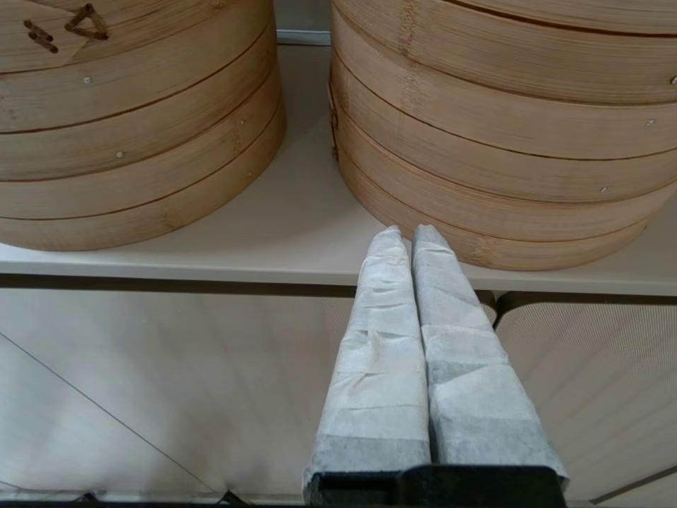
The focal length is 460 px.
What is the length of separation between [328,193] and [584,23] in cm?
17.0

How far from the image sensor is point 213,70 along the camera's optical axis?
217 millimetres

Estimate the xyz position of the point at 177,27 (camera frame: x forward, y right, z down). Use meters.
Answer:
(0.189, -0.065, -0.092)

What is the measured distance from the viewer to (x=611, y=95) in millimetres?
161

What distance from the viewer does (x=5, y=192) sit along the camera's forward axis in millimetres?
228

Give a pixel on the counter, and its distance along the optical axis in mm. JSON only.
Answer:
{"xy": [311, 248], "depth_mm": 261}

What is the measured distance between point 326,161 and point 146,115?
12.1 cm

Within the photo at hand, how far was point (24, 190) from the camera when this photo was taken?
22.6 cm

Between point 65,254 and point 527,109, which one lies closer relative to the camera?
point 527,109

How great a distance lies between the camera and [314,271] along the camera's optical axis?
253mm

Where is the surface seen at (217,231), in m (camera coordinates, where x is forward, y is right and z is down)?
(0.272, -0.070, -0.013)

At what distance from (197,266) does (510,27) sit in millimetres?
193

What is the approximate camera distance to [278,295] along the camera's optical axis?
27.4 centimetres

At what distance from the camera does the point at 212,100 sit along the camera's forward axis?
0.227m

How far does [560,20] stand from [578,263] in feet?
0.489

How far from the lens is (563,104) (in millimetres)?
165

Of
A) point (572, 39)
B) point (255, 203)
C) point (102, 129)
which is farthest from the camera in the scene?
point (255, 203)

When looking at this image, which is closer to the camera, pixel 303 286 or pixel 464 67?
pixel 464 67
